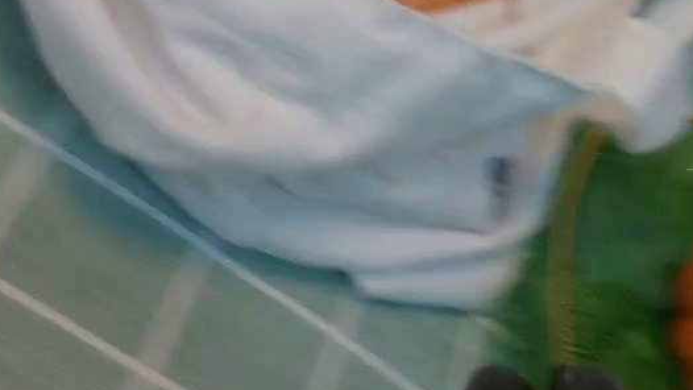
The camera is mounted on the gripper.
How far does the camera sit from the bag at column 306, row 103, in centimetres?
approximately 25.0 centimeters
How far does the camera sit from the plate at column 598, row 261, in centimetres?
approximately 41.9 centimeters
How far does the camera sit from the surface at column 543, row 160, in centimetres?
approximately 34.2 centimeters
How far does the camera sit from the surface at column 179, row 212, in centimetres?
approximately 29.7 centimeters
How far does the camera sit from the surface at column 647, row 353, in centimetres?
approximately 41.6 centimeters
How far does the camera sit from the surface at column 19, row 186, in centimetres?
approximately 27.1 centimeters
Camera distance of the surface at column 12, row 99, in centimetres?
approximately 28.0 centimeters
